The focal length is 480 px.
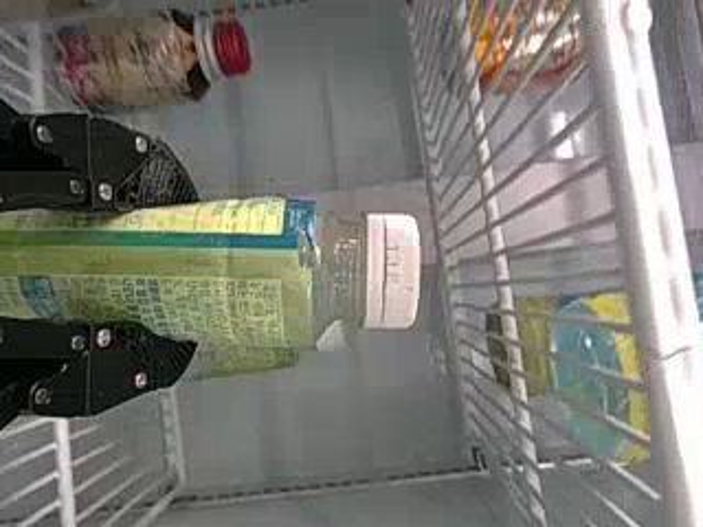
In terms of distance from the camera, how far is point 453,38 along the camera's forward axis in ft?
1.028

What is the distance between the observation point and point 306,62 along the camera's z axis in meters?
0.483

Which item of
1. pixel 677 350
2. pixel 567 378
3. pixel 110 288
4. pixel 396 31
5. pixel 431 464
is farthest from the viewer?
pixel 396 31

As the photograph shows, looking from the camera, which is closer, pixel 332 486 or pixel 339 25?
pixel 332 486

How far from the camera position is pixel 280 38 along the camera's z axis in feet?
1.586

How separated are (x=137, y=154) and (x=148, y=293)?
4.4 cm

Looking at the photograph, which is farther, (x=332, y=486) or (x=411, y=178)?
(x=411, y=178)

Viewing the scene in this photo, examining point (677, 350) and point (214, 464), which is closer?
point (677, 350)

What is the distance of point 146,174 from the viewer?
0.506 feet

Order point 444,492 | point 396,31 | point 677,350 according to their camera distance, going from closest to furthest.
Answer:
1. point 677,350
2. point 444,492
3. point 396,31

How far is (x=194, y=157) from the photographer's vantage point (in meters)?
0.490

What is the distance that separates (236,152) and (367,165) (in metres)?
0.136

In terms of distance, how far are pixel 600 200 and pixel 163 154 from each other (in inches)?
16.48

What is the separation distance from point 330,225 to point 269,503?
1.138 feet

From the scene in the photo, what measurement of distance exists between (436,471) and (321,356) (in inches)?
5.82

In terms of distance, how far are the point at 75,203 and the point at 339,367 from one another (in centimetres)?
36.9

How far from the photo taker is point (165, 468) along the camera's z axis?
1.468 ft

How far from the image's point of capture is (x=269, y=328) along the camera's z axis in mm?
155

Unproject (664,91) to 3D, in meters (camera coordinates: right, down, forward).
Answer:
(0.318, -0.176, 0.481)

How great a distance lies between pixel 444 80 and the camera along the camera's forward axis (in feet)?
1.221

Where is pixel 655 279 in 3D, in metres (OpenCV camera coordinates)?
(0.078, 0.004, 0.122)

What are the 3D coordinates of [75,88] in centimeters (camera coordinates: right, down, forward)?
(-19.3, -12.2, 32.9)

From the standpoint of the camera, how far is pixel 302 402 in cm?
47.1
